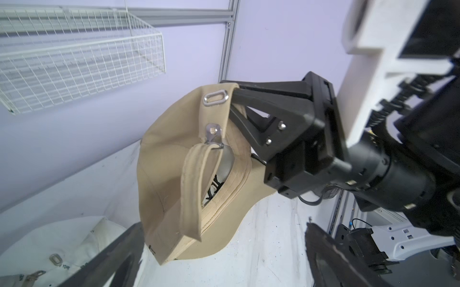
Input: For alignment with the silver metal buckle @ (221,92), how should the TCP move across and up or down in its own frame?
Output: 0.004 meters to the left, 0.061 meters up
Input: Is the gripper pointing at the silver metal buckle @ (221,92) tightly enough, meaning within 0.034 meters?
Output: no
